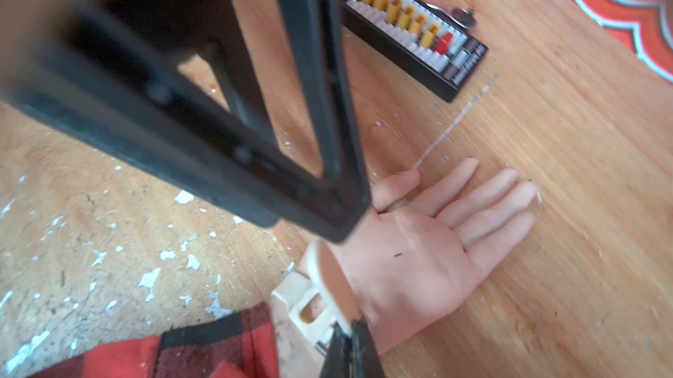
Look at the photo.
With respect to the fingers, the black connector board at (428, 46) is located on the right.
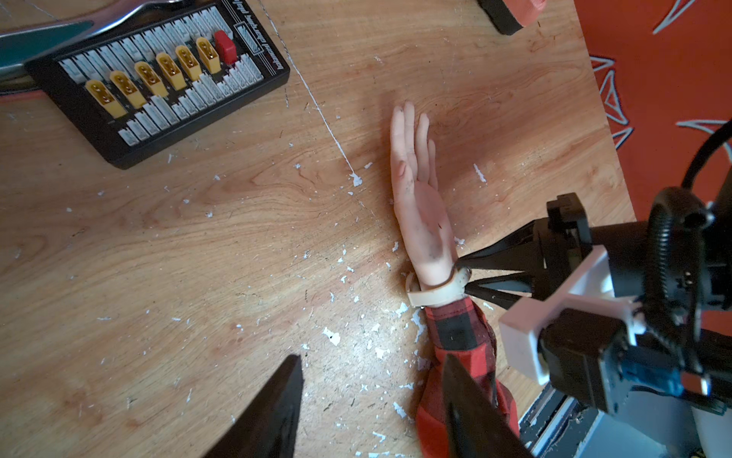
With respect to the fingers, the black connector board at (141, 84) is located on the left.
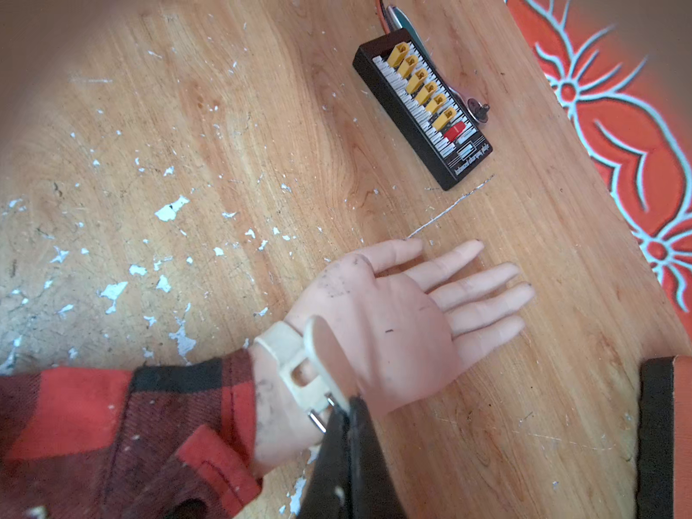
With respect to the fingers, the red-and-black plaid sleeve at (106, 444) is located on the left.
